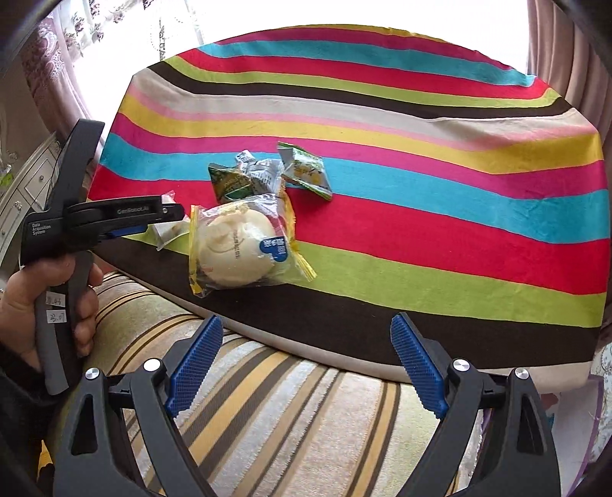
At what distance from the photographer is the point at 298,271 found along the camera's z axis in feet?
0.64

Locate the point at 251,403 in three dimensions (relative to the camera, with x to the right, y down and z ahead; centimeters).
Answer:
(-3.4, 9.0, 12.0)

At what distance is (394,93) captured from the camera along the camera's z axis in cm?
36.4

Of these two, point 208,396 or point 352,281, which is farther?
point 352,281

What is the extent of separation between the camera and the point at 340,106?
35.8 cm

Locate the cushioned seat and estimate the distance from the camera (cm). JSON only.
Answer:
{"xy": [267, 382], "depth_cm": 13.6}

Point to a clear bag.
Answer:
[237, 244]

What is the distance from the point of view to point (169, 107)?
369 mm

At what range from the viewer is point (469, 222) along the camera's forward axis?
0.21 meters

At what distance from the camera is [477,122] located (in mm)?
273

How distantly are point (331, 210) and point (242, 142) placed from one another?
0.21 meters

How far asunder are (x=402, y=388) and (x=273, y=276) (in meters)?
0.13

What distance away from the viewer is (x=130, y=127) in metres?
0.32

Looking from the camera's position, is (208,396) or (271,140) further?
(271,140)

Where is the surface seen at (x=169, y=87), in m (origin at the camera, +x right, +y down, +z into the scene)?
(-0.307, -0.372, 0.357)

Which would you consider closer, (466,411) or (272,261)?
(466,411)

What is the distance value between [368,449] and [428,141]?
37.9 centimetres

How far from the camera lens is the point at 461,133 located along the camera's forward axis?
0.949 ft

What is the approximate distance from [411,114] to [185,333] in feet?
1.52
